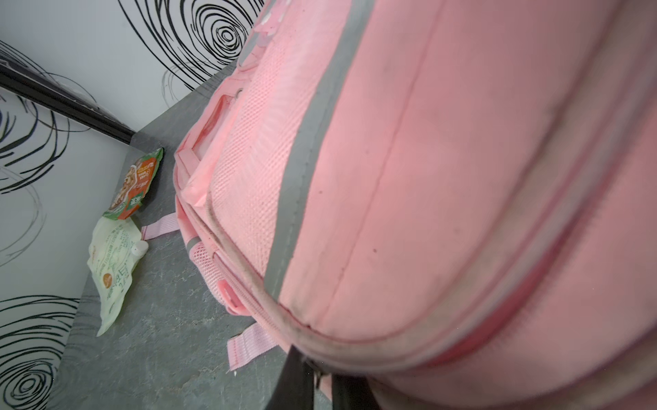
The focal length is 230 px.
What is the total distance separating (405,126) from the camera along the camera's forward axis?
0.059 meters

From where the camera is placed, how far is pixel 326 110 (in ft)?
0.233

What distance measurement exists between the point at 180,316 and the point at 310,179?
313 mm

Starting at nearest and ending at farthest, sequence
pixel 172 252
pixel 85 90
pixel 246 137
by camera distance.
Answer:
pixel 246 137, pixel 172 252, pixel 85 90

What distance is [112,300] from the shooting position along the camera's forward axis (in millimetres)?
386

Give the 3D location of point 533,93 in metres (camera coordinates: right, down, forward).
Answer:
(0.044, -0.022, 0.048)

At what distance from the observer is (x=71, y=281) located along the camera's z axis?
20.08 inches

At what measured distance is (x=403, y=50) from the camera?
0.199 ft

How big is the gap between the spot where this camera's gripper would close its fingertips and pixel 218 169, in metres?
0.090

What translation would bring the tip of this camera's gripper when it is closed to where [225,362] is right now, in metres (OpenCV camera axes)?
(-0.096, 0.101, 0.138)

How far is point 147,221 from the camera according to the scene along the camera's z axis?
413 mm

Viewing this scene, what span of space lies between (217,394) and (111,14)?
596 millimetres

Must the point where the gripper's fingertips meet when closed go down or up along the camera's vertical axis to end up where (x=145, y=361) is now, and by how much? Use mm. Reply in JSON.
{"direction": "down", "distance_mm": 143}

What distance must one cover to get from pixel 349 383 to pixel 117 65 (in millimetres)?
704

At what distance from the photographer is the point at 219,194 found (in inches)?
4.57

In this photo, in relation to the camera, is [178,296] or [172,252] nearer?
[178,296]

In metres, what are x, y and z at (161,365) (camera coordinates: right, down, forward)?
(-0.196, 0.186, 0.281)

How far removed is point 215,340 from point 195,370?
3.9 cm

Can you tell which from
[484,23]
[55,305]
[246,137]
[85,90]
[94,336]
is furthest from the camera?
[85,90]

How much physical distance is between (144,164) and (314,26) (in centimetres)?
50.6

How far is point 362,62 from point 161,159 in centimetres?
52.0

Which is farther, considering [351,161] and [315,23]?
[315,23]

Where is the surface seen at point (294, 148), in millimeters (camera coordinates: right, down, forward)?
(-9, -17, 78)

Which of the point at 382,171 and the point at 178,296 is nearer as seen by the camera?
the point at 382,171

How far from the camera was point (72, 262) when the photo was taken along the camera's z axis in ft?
1.698

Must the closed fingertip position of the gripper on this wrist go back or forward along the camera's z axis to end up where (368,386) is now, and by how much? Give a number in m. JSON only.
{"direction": "back", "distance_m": 0.034}

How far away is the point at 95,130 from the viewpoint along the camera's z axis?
600 millimetres
